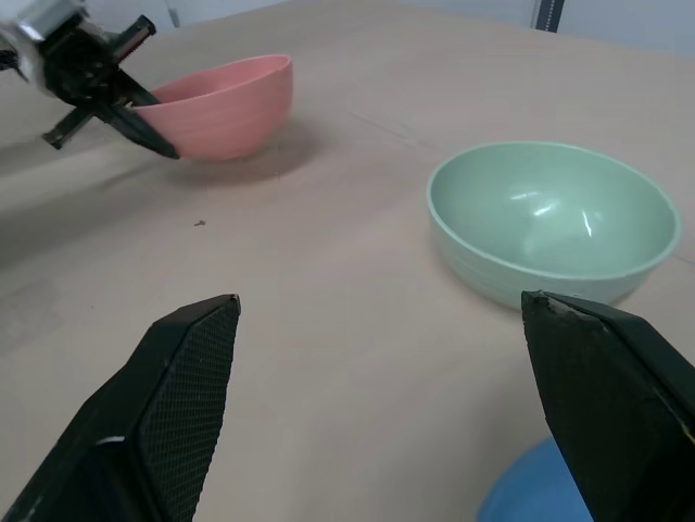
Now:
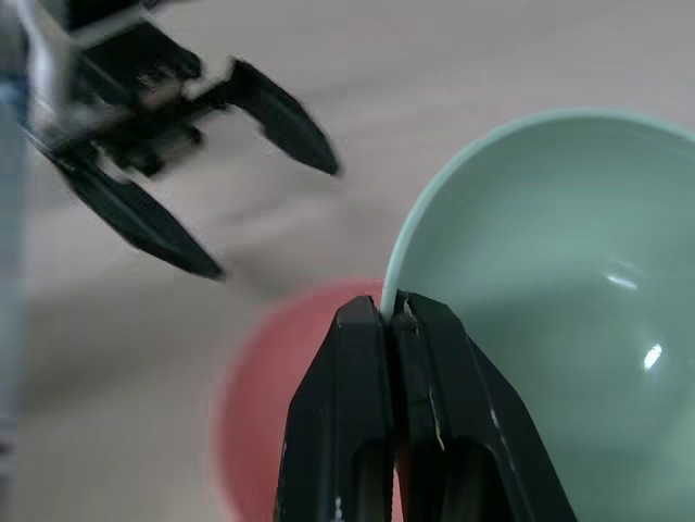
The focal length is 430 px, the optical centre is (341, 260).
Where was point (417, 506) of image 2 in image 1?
on the gripper
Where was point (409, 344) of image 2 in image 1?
on the gripper
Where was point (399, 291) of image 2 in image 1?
on the gripper
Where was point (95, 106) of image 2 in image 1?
out of view
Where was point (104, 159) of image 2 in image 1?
out of view
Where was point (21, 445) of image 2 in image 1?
out of view
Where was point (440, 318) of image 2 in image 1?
on the gripper
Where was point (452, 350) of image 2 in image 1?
on the gripper
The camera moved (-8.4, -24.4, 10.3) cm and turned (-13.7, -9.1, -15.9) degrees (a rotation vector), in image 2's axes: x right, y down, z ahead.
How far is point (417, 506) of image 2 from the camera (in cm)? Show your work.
In image 1: it moves with the camera, so can't triangulate
Depth by eye ≈ 6.4 cm
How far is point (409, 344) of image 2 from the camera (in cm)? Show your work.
In image 1: it moves with the camera, so can't triangulate
Depth by eye ≈ 7.3 cm
